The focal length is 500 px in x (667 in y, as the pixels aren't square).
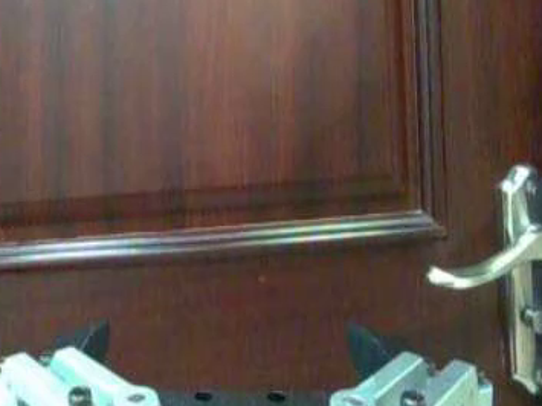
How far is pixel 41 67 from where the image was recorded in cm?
41.8

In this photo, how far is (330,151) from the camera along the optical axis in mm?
444

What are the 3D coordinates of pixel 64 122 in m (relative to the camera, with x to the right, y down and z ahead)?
(-0.183, -0.053, 0.422)

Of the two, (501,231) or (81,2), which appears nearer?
(81,2)

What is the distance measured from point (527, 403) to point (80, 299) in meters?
0.392

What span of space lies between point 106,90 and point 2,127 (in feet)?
0.320

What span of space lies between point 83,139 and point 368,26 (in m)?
0.261

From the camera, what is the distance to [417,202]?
453 mm

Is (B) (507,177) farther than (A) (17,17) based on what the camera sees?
Yes

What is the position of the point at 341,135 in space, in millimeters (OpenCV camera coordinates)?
(60, -45, 445)

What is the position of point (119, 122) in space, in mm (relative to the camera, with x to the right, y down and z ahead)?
(-134, -53, 426)

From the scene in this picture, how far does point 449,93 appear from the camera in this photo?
0.451 m

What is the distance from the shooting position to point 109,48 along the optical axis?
0.423 meters

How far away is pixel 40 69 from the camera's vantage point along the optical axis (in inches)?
16.44

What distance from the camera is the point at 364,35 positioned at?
0.442m

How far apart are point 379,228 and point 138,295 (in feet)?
0.705

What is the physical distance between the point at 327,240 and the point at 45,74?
27.3 centimetres

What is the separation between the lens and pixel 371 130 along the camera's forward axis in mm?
447

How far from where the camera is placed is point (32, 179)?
1.381ft

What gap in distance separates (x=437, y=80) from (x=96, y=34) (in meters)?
0.299
